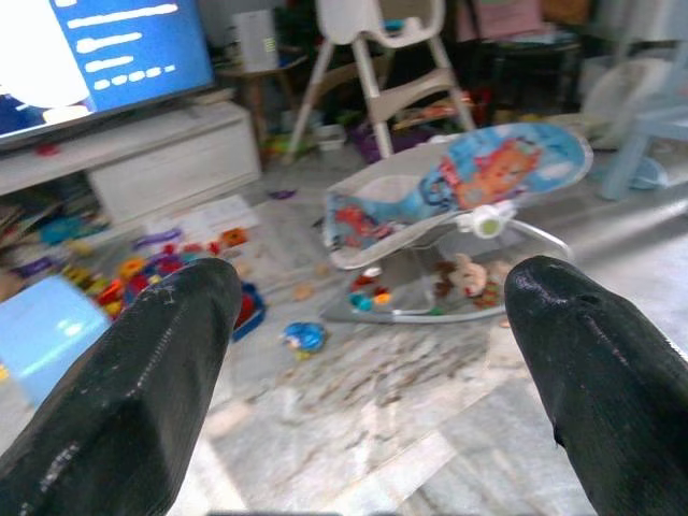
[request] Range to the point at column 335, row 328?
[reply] Close to 113.2 centimeters.
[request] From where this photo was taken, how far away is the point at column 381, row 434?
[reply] Somewhere near 91.2 centimeters.
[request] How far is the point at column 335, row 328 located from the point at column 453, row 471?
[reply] My estimate is 43.5 centimeters.
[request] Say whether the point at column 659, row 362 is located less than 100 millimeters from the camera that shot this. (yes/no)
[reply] Yes.
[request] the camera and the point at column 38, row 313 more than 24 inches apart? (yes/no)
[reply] Yes.
